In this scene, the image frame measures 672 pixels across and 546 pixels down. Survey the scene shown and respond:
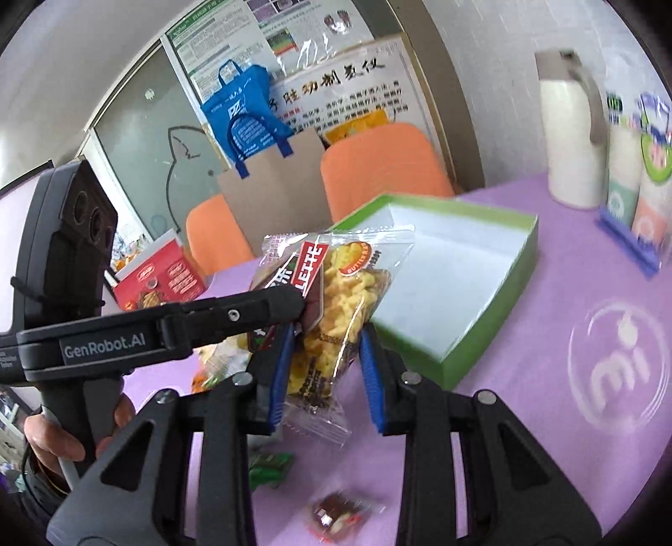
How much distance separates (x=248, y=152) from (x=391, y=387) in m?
1.027

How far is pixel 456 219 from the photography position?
0.328 meters

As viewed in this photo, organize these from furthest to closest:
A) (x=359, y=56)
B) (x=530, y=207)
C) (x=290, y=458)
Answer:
(x=359, y=56) → (x=530, y=207) → (x=290, y=458)

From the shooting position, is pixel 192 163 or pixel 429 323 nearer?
pixel 429 323

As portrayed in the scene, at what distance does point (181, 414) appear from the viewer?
0.200 ft

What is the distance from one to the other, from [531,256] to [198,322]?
0.993 ft

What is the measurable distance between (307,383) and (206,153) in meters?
1.307

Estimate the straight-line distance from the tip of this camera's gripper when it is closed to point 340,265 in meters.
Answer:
0.037

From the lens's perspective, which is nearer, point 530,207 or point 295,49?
point 530,207

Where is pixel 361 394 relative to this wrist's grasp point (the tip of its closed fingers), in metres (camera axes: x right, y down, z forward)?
(0.036, 0.092, 0.102)

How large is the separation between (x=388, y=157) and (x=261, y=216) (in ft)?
1.641

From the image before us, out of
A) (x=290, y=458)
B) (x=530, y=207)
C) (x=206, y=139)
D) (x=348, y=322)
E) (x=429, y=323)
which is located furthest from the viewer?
(x=206, y=139)

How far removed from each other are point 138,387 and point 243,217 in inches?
27.88

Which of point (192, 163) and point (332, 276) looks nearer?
point (332, 276)

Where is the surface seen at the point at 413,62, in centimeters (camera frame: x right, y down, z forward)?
(34.3, -77.6, 72.4)

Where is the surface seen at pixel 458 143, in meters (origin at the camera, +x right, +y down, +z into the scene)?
(0.562, -0.508, 0.892)

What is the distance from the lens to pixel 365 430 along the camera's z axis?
197 mm

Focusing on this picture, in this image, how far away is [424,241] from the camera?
0.388 meters

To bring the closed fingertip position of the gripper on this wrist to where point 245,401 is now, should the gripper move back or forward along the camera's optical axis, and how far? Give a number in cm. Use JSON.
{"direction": "back", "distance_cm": 6.0}

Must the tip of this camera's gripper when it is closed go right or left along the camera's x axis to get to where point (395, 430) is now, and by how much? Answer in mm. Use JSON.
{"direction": "right", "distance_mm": 20}

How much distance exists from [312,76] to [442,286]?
95.0 centimetres

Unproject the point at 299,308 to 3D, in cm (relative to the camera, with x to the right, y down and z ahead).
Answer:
(-1.1, 2.0, 11.9)

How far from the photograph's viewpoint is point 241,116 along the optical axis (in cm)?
82.4

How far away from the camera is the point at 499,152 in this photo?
26.83 inches

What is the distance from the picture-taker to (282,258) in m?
0.149

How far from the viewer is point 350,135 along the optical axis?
940mm

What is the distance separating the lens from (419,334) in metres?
0.258
